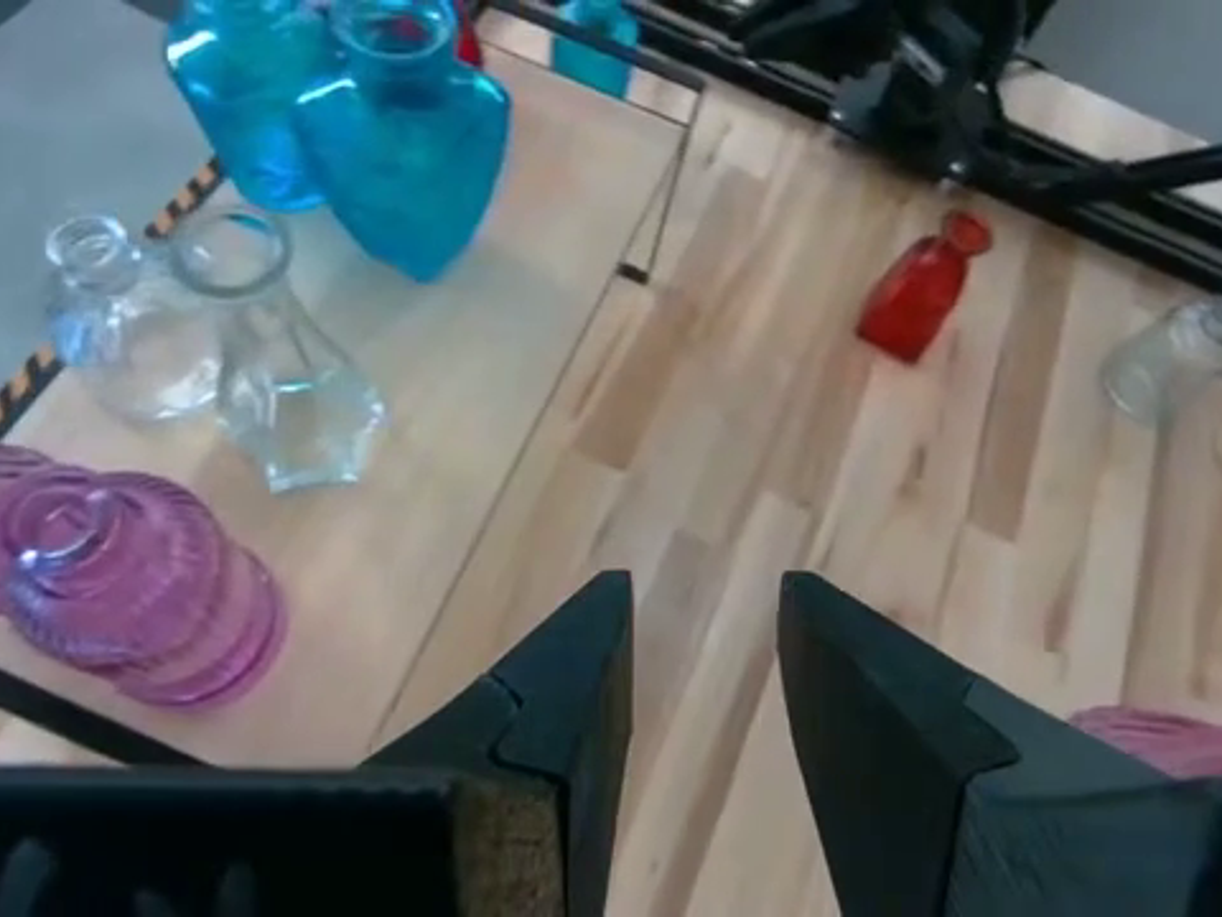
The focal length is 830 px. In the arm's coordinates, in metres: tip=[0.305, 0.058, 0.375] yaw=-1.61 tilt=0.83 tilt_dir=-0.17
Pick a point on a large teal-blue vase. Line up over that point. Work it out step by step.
Large teal-blue vase: at (400, 126)
Where the gripper would land: (564, 819)
Offset right in the image ≈ -0.089 m
Offset up in the image ≈ 0.239 m
Image right, in the arm's axes = (cos(yaw), sin(yaw)) = (cos(-1.61), sin(-1.61)) = (-0.039, -0.999)
Image up, in the arm's axes = (-sin(yaw), cos(yaw)) = (0.999, -0.039)
Move = offset right * image right + offset up * image up = -0.089 * (-0.039, -0.999) + 0.239 * (0.999, -0.039) = (0.242, 0.080) m
New position = tip + move = (0.305, 0.058) + (0.242, 0.080) = (0.547, 0.138) m
Distance to move = sqrt(0.242^2 + 0.080^2) = 0.255 m
Lined up to begin with (within 0.02 m)? 0.255 >= 0.02, so no
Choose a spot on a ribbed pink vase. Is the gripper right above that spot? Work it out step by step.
Ribbed pink vase: at (1187, 747)
Where the gripper would land: (564, 819)
Offset right in the image ≈ 0.322 m
Offset up in the image ≈ 0.032 m
Image right, in the arm's axes = (cos(yaw), sin(yaw)) = (cos(-1.61), sin(-1.61)) = (-0.039, -0.999)
Image up, in the arm's axes = (-sin(yaw), cos(yaw)) = (0.999, -0.039)
Move = offset right * image right + offset up * image up = 0.322 * (-0.039, -0.999) + 0.032 * (0.999, -0.039) = (0.019, -0.323) m
New position = tip + move = (0.305, 0.058) + (0.019, -0.323) = (0.324, -0.265) m
Distance to move = sqrt(0.019^2 + (-0.323)^2) = 0.324 m
Lined up (within 0.02 m)? 0.324 >= 0.02, so no
